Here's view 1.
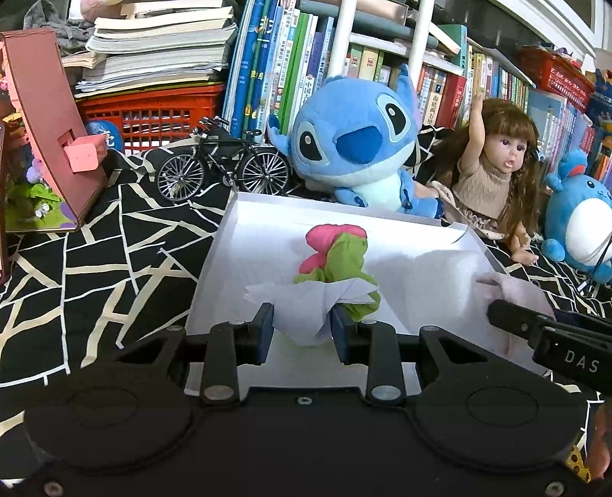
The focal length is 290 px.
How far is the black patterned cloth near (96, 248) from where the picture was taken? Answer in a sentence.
Looking through the camera, the black patterned cloth near (96, 248) is about 9.3 inches away.
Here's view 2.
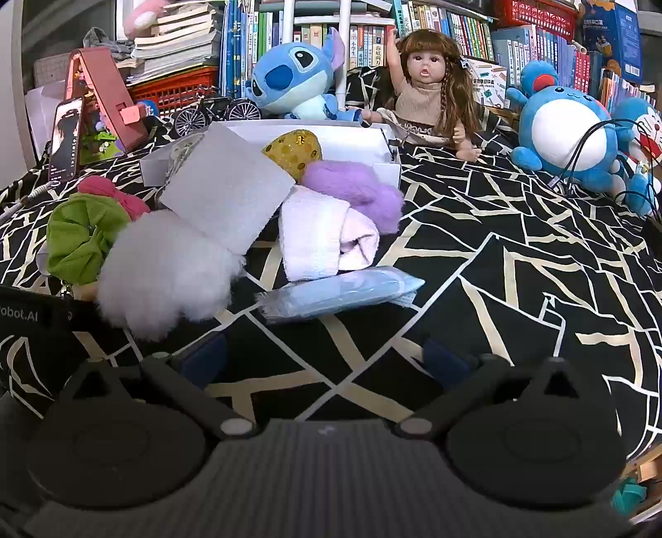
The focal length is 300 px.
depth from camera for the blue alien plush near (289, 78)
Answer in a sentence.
The distance between the lens and the blue alien plush near (289, 78) is 16.9 inches.
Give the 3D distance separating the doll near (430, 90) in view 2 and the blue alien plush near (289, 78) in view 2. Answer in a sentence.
A straight line from the doll near (430, 90) in view 2 to the blue alien plush near (289, 78) in view 2 would be 9.3 inches long.
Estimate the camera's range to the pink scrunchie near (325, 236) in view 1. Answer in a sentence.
The distance between the lens and the pink scrunchie near (325, 236) in view 1 is 8.4 inches.
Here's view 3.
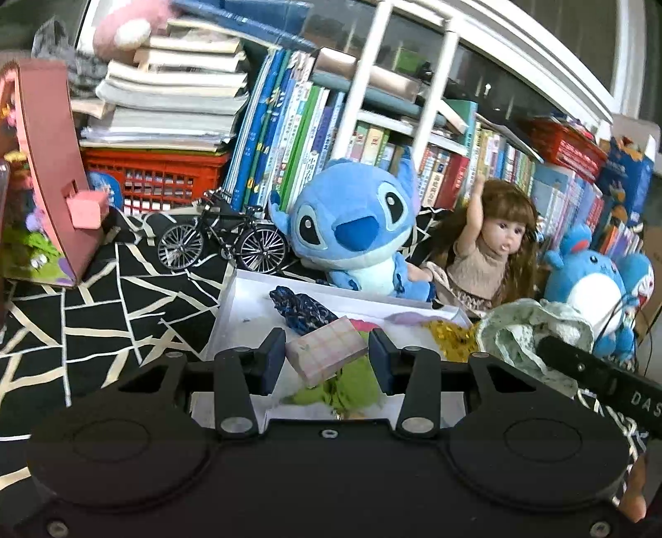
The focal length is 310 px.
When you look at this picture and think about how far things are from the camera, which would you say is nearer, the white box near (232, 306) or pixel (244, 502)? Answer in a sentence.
Checking the white box near (232, 306) against pixel (244, 502), the one with less depth is pixel (244, 502).
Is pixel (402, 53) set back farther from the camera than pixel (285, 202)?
Yes.
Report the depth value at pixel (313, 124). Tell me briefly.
Pixel (313, 124) appears at a camera distance of 15.8 inches.
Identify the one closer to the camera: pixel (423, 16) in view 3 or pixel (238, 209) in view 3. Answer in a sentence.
Looking at pixel (423, 16) in view 3 and pixel (238, 209) in view 3, the camera sits closer to pixel (238, 209) in view 3.
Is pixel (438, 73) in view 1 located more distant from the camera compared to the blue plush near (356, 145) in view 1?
Yes.
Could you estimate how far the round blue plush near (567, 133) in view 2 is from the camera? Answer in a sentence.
The depth of the round blue plush near (567, 133) in view 2 is 14.4 inches.
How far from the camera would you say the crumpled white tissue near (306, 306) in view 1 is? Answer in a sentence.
The crumpled white tissue near (306, 306) in view 1 is at a depth of 5.5 inches.
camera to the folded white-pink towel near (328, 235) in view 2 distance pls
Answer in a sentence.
Seen from the camera, the folded white-pink towel near (328, 235) in view 2 lies at a depth of 6.7 inches.
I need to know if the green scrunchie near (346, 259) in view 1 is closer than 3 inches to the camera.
No.
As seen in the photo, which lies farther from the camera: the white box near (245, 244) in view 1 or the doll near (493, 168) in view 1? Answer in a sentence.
Between the doll near (493, 168) in view 1 and the white box near (245, 244) in view 1, the one that lies farther from the camera is the doll.
